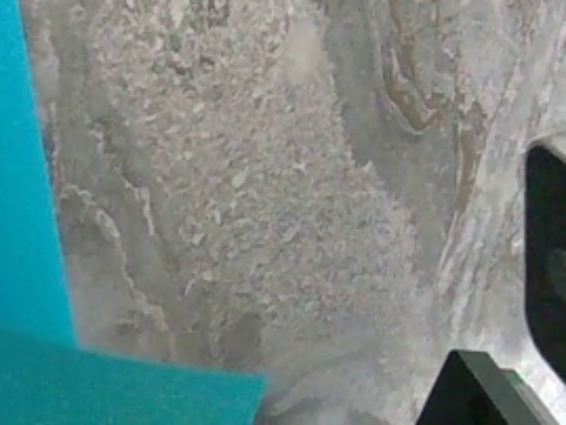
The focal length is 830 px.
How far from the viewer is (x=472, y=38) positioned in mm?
216

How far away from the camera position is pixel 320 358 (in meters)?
0.19

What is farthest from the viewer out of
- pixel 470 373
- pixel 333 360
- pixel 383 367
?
pixel 383 367

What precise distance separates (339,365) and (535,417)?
0.163ft

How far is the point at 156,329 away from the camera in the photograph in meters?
0.13

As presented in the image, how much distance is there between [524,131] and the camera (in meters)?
0.27

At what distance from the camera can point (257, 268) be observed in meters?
0.16

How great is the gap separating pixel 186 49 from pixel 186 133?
0.043 ft

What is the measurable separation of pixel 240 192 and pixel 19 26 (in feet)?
0.19

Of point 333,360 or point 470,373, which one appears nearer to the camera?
point 470,373

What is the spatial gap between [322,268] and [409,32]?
0.181ft

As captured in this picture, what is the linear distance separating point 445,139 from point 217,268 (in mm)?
93

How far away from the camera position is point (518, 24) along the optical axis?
0.24m

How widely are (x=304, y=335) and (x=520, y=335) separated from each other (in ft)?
0.55

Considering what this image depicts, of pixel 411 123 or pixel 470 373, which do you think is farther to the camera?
pixel 411 123

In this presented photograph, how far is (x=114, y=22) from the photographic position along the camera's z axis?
0.11 metres

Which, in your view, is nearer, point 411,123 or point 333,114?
point 333,114

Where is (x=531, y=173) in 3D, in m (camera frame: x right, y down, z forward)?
(0.038, -0.006, 0.134)

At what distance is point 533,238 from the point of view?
139mm

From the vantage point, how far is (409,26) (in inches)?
7.32

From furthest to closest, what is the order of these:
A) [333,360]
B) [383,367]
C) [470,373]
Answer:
1. [383,367]
2. [333,360]
3. [470,373]

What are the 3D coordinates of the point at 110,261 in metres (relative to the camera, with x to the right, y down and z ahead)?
(-0.026, 0.007, 0.122)

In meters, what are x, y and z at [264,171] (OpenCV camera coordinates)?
(-0.004, -0.007, 0.151)
